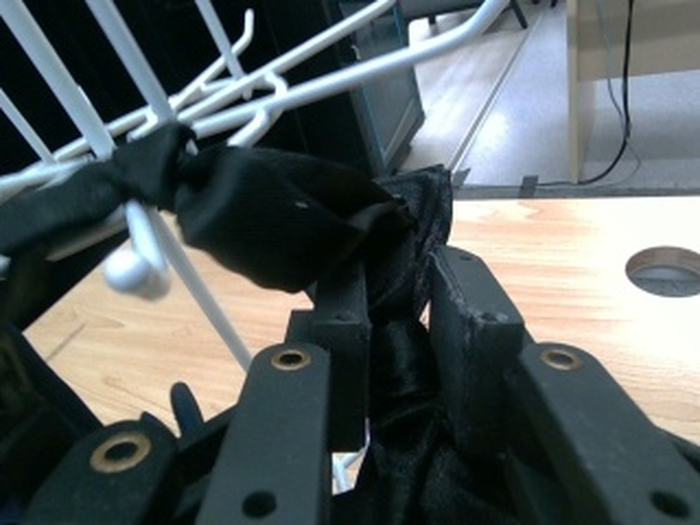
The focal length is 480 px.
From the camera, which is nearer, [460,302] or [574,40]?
[460,302]

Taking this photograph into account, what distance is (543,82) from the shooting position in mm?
2074

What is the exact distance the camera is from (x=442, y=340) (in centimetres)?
8.7

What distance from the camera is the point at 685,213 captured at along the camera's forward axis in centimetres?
33.3

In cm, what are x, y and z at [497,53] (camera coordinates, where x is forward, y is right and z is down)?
(252.1, 79.3, -112.0)

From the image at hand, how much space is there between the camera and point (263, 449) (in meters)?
0.055

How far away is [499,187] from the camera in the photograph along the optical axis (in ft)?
5.095

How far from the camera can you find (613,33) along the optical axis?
1.142 meters

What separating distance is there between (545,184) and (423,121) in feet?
2.552

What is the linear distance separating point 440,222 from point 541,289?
231 mm

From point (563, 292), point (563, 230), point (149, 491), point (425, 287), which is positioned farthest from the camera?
point (563, 230)

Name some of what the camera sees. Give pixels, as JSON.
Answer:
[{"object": "white rack", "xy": [62, 66]}]

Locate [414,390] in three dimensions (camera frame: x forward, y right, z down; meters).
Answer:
(0.087, 0.012, 0.023)

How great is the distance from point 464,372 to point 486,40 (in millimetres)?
3078

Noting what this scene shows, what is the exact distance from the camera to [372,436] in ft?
0.280

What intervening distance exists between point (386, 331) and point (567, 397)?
0.040 m

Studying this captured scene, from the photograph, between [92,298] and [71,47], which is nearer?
[92,298]

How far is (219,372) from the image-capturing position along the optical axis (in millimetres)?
350
